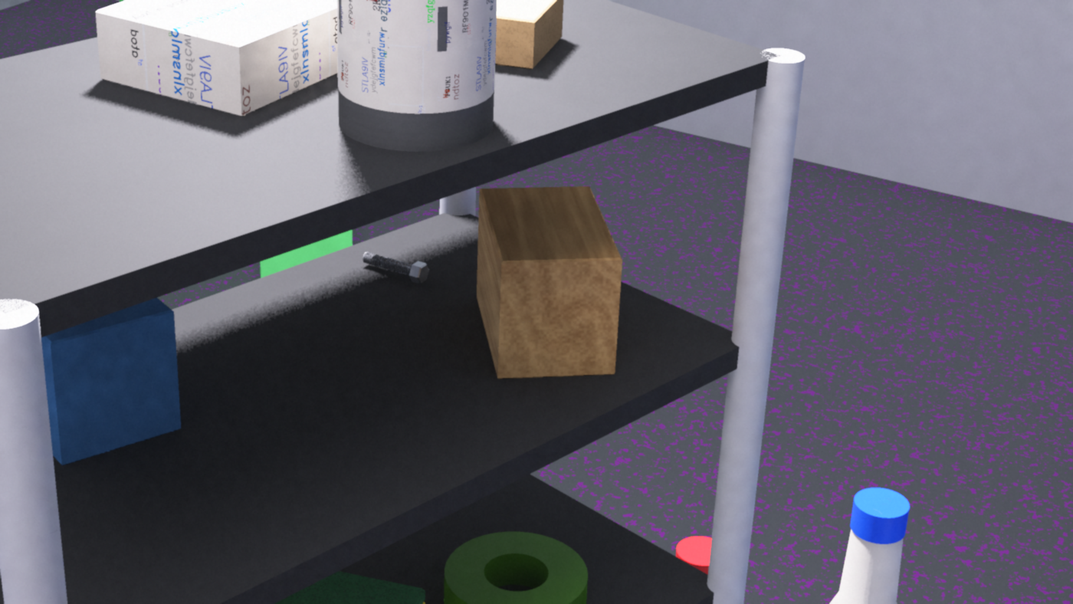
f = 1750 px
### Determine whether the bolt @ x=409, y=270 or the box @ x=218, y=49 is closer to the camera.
The box is closer.

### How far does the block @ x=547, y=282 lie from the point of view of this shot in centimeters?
I'd say 77.0 cm.

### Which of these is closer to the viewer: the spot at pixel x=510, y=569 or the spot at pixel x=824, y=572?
Looks like the spot at pixel x=510, y=569.

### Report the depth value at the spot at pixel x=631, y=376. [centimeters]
79.6 cm from the camera.

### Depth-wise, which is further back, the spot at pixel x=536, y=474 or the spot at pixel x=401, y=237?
It would be the spot at pixel x=536, y=474.

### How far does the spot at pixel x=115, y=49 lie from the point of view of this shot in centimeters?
Maybe 69.7 cm.

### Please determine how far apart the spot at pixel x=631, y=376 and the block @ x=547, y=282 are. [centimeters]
Best guess: 6.3 cm.

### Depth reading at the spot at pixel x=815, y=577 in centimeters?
That's 262.2 cm.

